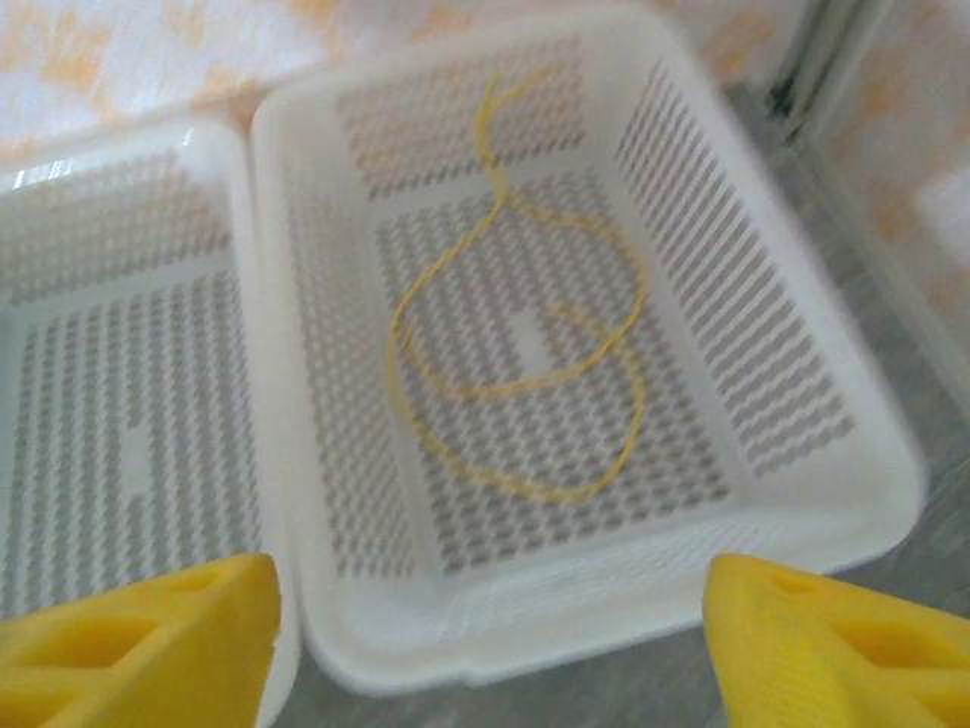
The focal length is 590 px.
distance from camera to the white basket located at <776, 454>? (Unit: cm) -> Approx. 31.3 cm.
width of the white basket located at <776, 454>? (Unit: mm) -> Approx. 274 mm.
